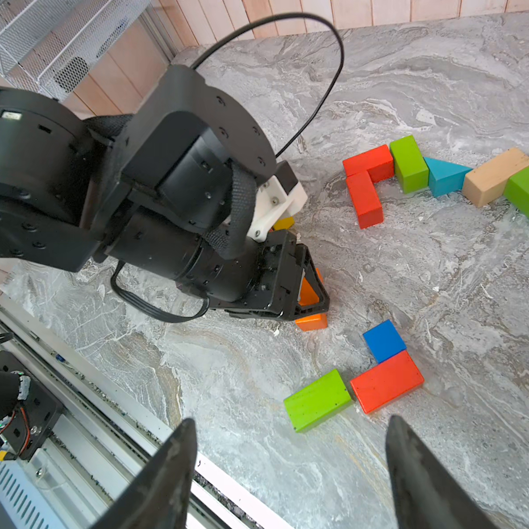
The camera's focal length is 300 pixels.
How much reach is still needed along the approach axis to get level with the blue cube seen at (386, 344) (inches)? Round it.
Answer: Something like 6 in.
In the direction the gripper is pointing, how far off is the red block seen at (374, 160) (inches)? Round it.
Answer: 13 in forward.
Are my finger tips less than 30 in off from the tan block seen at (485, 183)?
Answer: yes
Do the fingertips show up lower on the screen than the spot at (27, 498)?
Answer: No.
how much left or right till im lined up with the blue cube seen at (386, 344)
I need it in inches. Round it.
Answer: 3 in to the right, approximately.
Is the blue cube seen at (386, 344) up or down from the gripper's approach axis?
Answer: It's down.
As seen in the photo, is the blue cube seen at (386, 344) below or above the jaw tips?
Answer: In the photo, the blue cube seen at (386, 344) is above the jaw tips.
